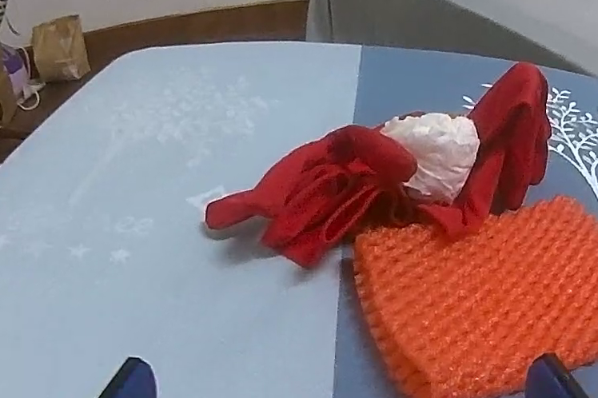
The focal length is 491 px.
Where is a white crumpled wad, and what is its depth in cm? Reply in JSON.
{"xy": [441, 154], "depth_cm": 22.8}
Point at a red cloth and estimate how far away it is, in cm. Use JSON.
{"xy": [358, 182], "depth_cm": 23.1}
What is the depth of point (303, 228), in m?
0.238
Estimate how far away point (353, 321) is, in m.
0.217
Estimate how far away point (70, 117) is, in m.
0.372
